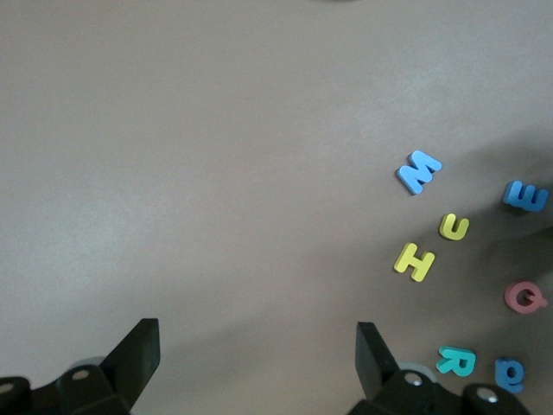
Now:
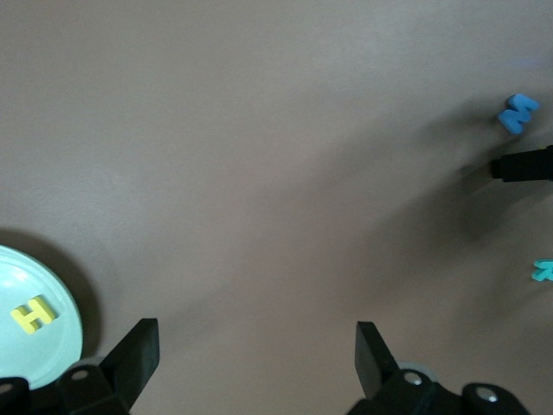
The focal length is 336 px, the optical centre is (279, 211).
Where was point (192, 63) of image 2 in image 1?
[81, 80]
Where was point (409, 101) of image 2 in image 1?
[295, 143]
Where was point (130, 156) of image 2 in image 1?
[7, 159]
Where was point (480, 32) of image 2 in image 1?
[379, 82]
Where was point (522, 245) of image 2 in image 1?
[424, 324]
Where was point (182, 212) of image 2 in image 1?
[48, 222]
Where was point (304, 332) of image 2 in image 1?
[155, 379]
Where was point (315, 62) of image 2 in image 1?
[200, 93]
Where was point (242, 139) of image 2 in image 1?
[117, 158]
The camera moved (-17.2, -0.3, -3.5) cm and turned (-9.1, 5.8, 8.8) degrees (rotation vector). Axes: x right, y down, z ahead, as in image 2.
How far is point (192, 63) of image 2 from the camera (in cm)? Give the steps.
In image 1: (81, 80)
Lens distortion: small
Without the rotation = (81, 80) rotated by (9.1, -5.8, -8.8) degrees = (-11, 42)
Shift in x = -11 - 192 = -203 px
Pixels from centre = -11 - 279 = -290 px
Depth = (focal length · move right - pixels from centre · move ahead) / shift = (336 · (-17.2) - (-290) · (-3.5)) / (-203) = (-5779.2 - 1015) / (-203) = -6794.2 / (-203) = 33.5 cm
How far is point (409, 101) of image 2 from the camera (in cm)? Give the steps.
In image 1: (295, 143)
Lens distortion: small
Without the rotation = (295, 143) rotated by (9.1, -5.8, -8.8) degrees = (246, 86)
Shift in x = 246 - 409 = -163 px
Pixels from centre = 246 - 279 = -33 px
Depth = (focal length · move right - pixels from centre · move ahead) / shift = (336 · (-17.2) - (-33) · (-3.5)) / (-163) = (-5779.2 - 115.5) / (-163) = -5894.7 / (-163) = 36.2 cm
